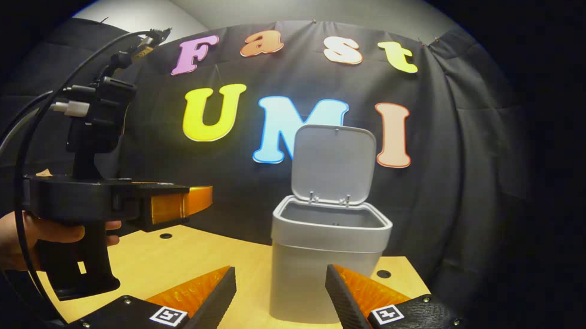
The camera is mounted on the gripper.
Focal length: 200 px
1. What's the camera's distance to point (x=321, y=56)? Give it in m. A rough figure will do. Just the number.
0.77
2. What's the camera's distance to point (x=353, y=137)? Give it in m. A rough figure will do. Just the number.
0.43
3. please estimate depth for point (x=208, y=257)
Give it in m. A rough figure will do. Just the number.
0.51
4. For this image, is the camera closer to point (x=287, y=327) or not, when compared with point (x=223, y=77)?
Yep
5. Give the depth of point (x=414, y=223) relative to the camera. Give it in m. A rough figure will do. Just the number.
0.67
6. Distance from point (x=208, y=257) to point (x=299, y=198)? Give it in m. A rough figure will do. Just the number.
0.39
